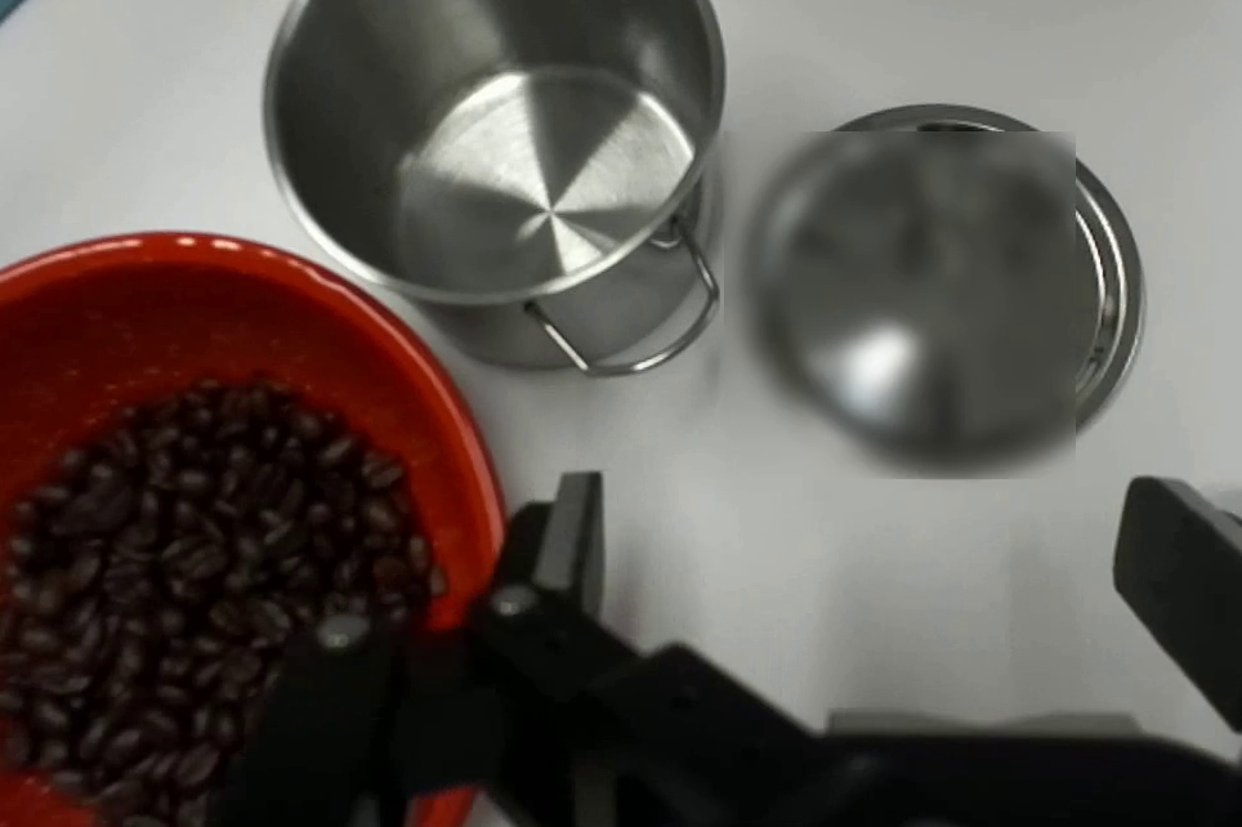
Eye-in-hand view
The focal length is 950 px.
Can the hand, opened 20 cm, get around the lid at <951, 309>?
(1) No
(2) Yes
Answer:
(2) Yes
